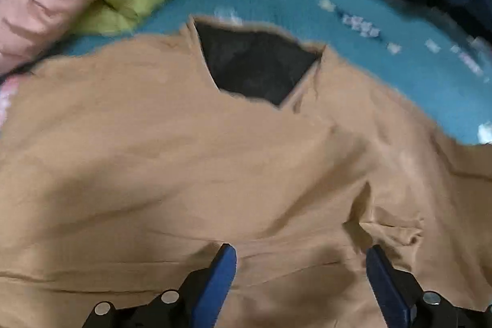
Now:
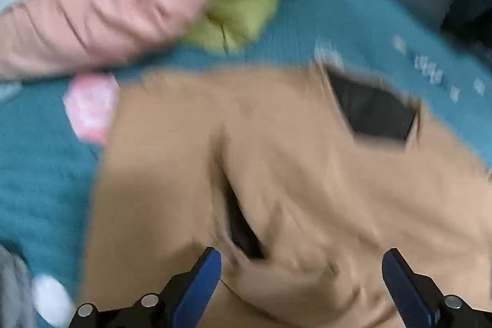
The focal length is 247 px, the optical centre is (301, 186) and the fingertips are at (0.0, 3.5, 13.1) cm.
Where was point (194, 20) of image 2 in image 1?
[76, 10]
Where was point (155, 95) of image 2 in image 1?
[40, 83]
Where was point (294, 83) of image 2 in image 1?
[161, 42]
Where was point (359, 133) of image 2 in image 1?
[229, 85]
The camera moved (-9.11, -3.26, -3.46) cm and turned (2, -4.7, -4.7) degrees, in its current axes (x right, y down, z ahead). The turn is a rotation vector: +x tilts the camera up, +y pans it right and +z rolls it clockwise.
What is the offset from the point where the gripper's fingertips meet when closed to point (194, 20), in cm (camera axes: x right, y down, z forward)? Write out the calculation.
Match in image 1: (76, 10)
Lens distortion: too large to triangulate
Depth by eye ≈ 15.7 cm
Right of the camera ≈ -8.9 cm
Down from the camera ≈ -13.8 cm
Offset = (right, down, depth) - fingertips = (-8.9, -13.8, 15.7) - (0.0, 3.5, 13.1) = (-8.9, -17.3, 2.6) cm
Between the fingers? no
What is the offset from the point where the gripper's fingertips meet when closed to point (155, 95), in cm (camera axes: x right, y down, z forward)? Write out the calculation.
Match in image 1: (40, 83)
Lens distortion: too large to triangulate
Depth by eye ≈ 15.1 cm
Right of the camera ≈ -10.9 cm
Down from the camera ≈ -6.7 cm
Offset = (right, down, depth) - fingertips = (-10.9, -6.7, 15.1) - (0.0, 3.5, 13.1) = (-10.9, -10.2, 2.0) cm
Between the fingers? no
